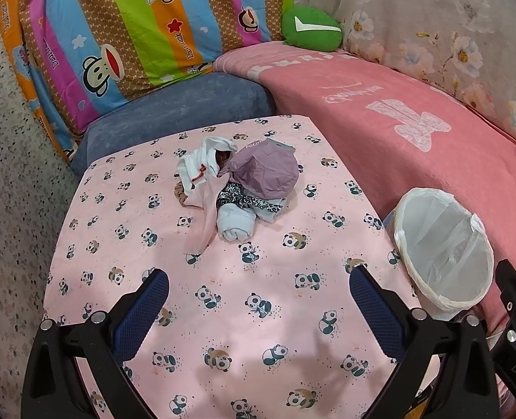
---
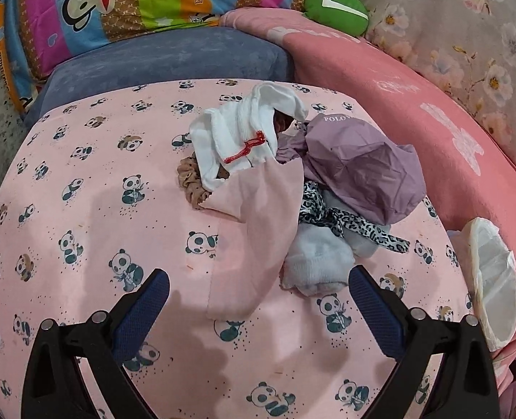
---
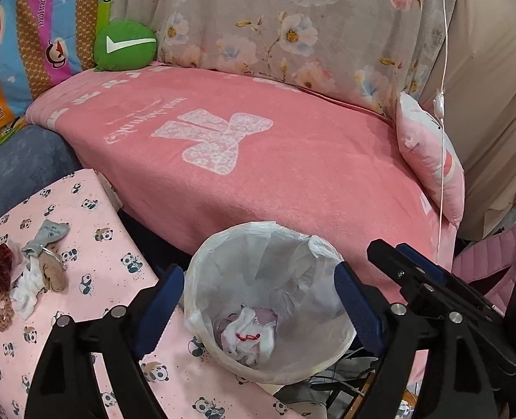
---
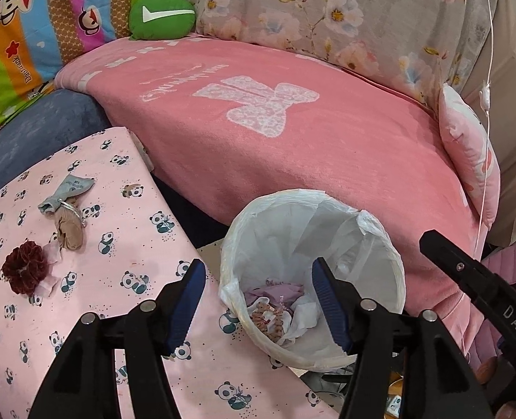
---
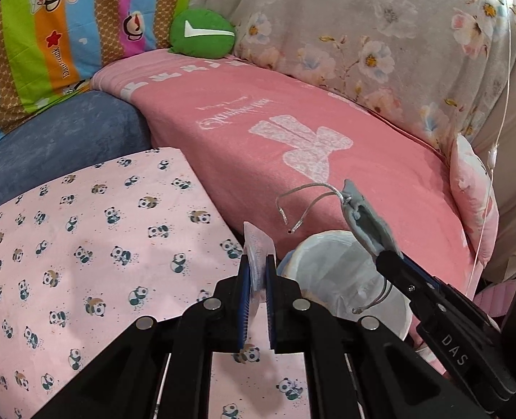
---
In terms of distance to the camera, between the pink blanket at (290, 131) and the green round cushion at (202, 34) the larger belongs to the green round cushion.
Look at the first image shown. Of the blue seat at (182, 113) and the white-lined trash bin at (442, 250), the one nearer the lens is the white-lined trash bin.
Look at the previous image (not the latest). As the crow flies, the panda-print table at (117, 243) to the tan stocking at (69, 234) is 6.9 centimeters.
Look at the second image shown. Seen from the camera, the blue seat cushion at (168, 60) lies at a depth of 40.0 centimeters.
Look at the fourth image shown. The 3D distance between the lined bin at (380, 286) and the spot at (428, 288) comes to 13.7 centimeters.
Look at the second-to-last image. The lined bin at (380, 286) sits 27.9 centimeters from the camera.
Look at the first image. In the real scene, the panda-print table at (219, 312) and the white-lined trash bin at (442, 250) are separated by 49.3 centimeters, point to point.
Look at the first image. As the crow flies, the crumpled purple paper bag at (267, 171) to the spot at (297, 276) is 14.9 centimeters.
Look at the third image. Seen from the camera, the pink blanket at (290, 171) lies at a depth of 42.6 centimeters.
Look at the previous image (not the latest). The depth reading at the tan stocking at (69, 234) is 19.8 centimeters.
